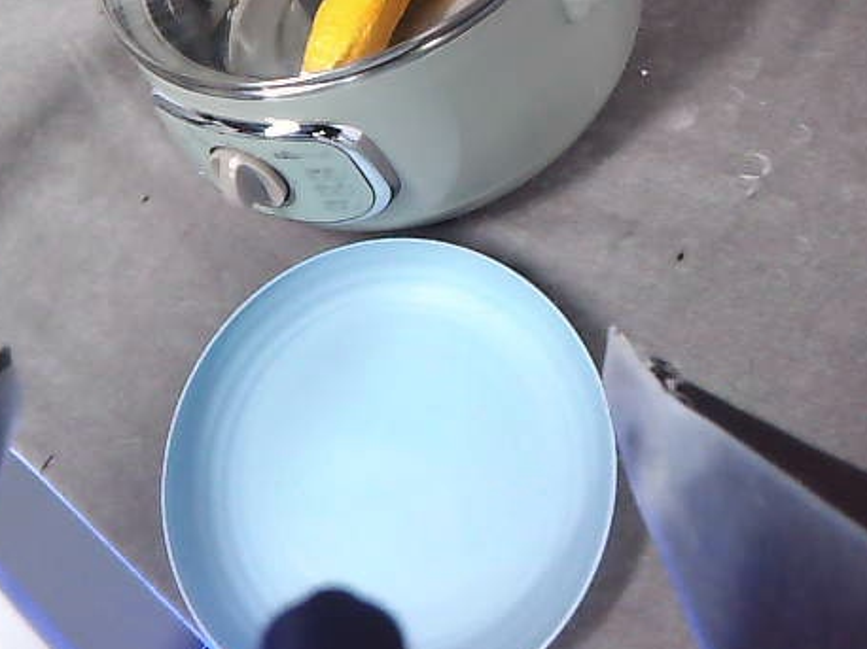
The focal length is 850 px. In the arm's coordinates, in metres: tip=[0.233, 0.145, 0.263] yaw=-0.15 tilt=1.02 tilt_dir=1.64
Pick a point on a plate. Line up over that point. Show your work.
Plate: at (390, 434)
Spot straight below the gripper: (522, 625)
Error right in the picture ≈ -0.049 m
Error up in the picture ≈ 0.080 m
Picture right, in the arm's axes = (cos(yaw), sin(yaw)) = (cos(-0.15), sin(-0.15)) = (0.989, -0.149)
Picture up, in the arm's axes = (-sin(yaw), cos(yaw)) = (0.149, 0.989)
Move = error right × picture right + error up × picture up = -0.049 × (0.989, -0.149) + 0.080 × (0.149, 0.989) = (-0.037, 0.086) m
Target = tip + move = (0.233, 0.145) + (-0.037, 0.086) = (0.196, 0.231) m
Distance to move = √((-0.037)² + 0.086²) = 0.094 m
Lined up before moving (within 0.02 m)? 0.094 ≥ 0.02, so no
